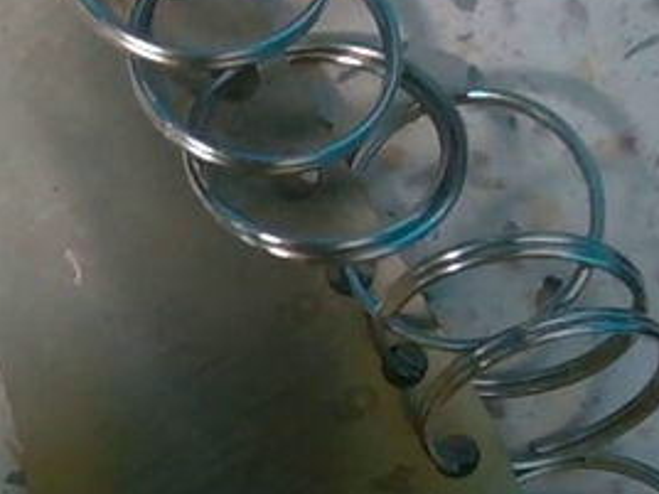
What's the depth to pixel (315, 99) in inches?

3.4 in.

how far away is pixel (529, 239) from the camera in this shot
[inches]

3.6 in.

Range to pixel (131, 379) in inches?

3.5 in.

Please compute the straight-line distance between pixel (529, 239) and pixel (28, 67). [inches]

1.9 in.

How far is pixel (131, 379) to pixel (296, 121) in inches?

1.1 in.

Roughly how far is pixel (497, 158) from pixel (315, 99) in the actual scene in inches?

0.7 in.

What's the range from the camera to pixel (296, 121) in inches?

3.4 in.

